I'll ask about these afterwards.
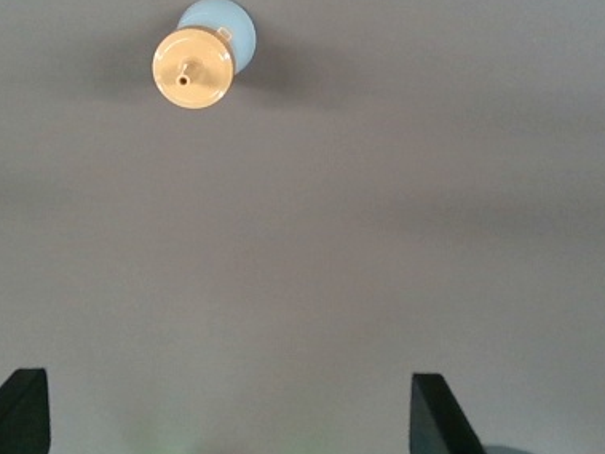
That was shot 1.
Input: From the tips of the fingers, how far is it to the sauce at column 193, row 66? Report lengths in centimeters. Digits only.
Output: 27.0
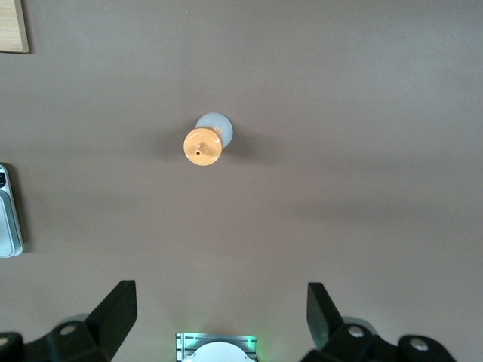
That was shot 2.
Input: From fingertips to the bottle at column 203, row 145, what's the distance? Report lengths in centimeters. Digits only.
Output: 26.7
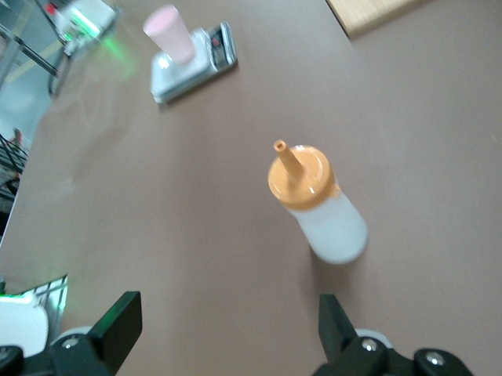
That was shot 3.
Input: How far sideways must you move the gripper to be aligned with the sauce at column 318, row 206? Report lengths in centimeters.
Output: right 6.6
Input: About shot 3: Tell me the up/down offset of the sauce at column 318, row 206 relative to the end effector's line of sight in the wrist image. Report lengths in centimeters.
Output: up 3.6
